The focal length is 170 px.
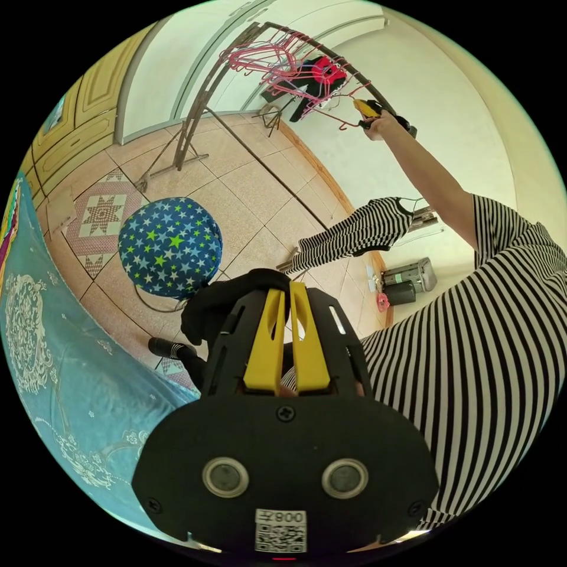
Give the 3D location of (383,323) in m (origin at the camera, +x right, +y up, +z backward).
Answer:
(2.501, -0.903, -3.801)

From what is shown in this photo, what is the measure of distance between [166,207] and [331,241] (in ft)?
3.193

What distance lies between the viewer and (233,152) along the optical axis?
5.124 ft

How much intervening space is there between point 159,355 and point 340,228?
1.492 m

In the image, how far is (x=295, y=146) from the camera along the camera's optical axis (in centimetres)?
247.3

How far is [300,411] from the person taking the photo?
0.155 feet

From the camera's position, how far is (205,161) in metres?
1.308

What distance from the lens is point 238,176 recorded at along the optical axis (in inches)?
62.05

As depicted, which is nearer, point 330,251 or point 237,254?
point 330,251

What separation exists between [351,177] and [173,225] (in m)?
3.261

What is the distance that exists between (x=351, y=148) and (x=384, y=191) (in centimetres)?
102.1

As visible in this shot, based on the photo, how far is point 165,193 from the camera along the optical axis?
1029 mm

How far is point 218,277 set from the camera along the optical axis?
4.221 ft

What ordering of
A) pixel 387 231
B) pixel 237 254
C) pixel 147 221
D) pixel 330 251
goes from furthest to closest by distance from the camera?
pixel 237 254
pixel 330 251
pixel 387 231
pixel 147 221

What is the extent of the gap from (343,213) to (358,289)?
5.233ft

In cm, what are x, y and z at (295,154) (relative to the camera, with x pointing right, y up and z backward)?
(16.1, 243.1, -241.9)

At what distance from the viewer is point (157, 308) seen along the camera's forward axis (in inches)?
36.32

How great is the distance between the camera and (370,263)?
12.118ft

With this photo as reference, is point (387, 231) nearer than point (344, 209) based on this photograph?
Yes

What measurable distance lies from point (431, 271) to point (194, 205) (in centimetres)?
488.2

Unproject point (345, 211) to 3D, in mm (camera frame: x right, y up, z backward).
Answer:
(1248, 1643, -3189)

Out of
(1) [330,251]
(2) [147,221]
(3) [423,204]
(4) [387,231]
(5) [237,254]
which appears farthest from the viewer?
(3) [423,204]

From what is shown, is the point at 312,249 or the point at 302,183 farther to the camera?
the point at 302,183
